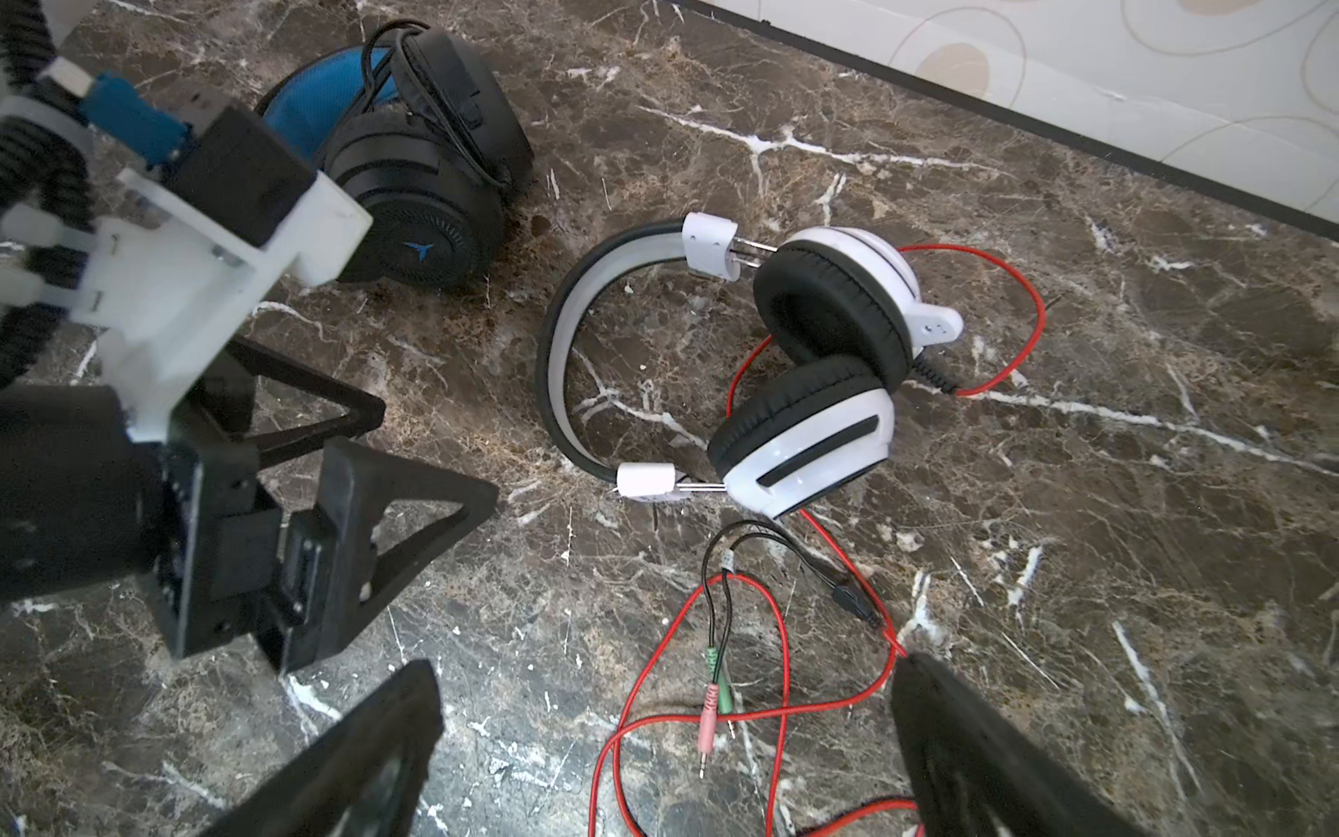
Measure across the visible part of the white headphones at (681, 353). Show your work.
Real size ≈ 21.1 cm
Edges: (541, 333), (898, 385)
Apparent size = √((898 - 541)² + (385 - 333)²) = 361 px
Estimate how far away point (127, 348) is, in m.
0.136
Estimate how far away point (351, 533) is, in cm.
14.6
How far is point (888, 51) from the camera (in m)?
0.394
